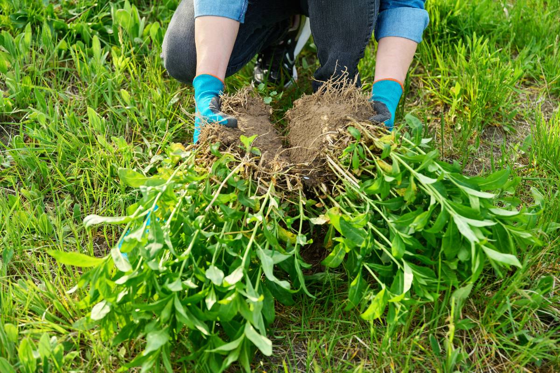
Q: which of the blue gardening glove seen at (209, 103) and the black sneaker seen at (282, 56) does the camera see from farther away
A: The black sneaker.
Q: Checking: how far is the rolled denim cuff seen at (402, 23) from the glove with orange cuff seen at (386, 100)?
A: 0.18 metres.
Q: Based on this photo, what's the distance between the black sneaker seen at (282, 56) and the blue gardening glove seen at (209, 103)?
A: 0.45 metres.
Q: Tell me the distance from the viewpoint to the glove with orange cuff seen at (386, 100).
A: 1.63 metres.
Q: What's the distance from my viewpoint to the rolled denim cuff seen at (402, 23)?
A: 1.66 metres.
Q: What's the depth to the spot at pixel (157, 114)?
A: 1.83 metres.
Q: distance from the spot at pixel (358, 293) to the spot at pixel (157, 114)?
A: 0.74 metres.
